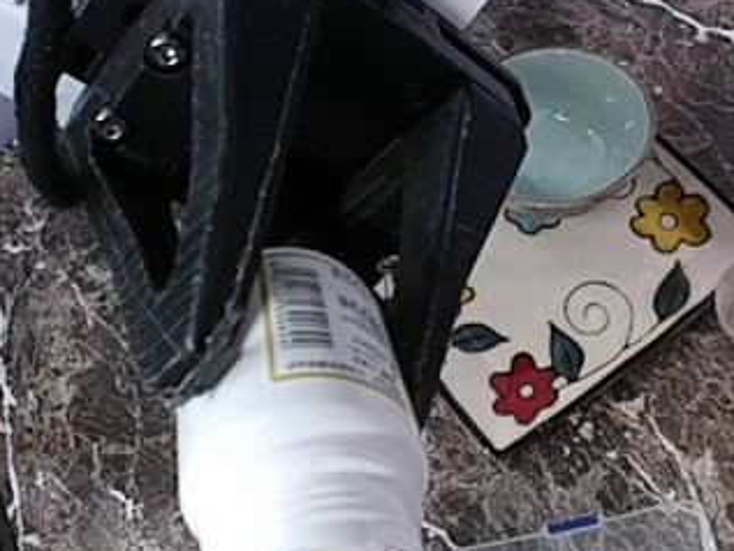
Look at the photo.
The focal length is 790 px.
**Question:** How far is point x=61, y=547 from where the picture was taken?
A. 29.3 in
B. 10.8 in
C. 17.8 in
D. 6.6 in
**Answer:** C. 17.8 in

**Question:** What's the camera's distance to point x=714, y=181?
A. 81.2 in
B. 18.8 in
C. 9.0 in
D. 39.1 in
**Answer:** B. 18.8 in

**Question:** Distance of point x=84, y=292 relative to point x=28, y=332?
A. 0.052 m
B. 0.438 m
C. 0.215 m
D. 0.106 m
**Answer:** A. 0.052 m

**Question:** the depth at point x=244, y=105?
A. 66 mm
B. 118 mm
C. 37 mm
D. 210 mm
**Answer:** B. 118 mm

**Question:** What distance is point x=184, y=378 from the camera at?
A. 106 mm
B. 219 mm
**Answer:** A. 106 mm

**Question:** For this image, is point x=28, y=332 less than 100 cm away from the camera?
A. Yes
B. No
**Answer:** A. Yes

